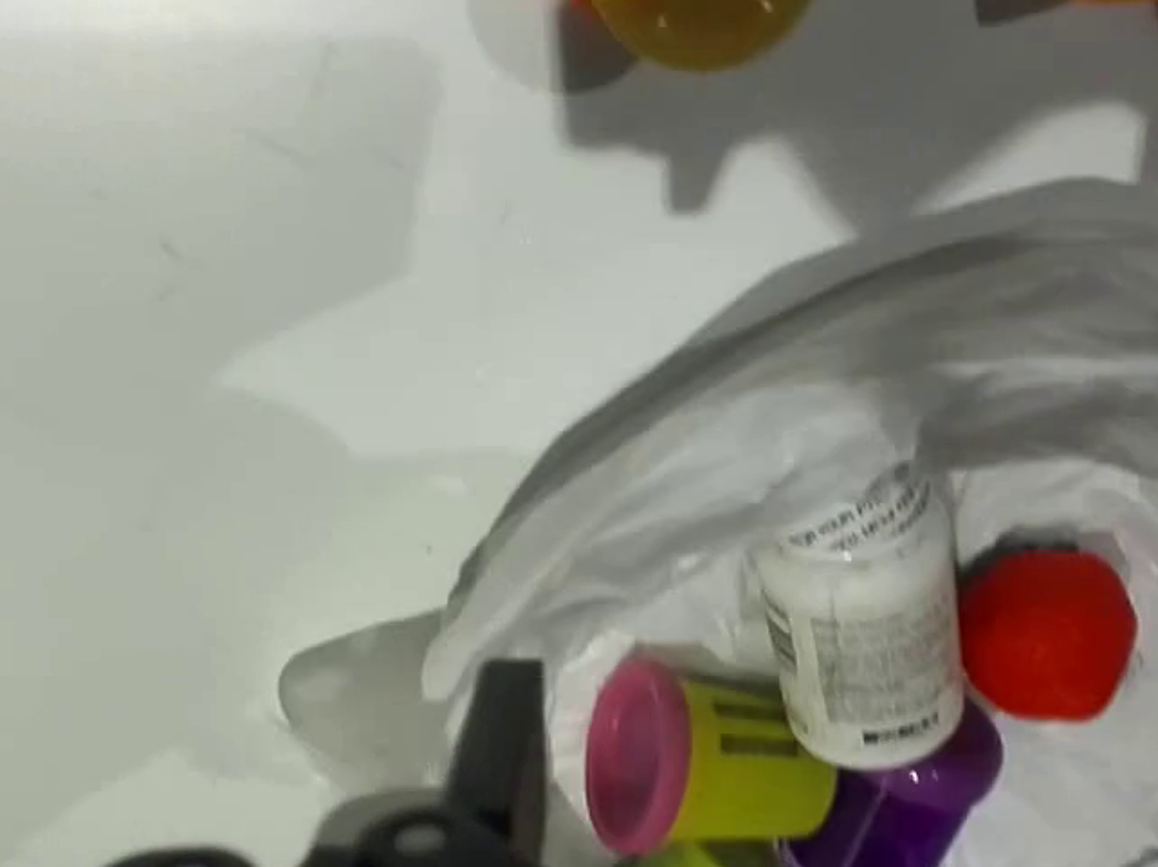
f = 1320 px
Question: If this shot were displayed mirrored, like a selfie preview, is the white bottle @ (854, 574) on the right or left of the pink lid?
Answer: left

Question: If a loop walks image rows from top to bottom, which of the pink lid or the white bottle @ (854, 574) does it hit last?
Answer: the pink lid

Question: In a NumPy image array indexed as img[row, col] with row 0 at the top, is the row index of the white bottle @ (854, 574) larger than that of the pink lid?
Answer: no

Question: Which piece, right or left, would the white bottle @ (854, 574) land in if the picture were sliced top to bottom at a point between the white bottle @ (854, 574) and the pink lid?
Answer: right

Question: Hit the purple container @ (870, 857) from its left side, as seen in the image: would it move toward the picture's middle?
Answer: no

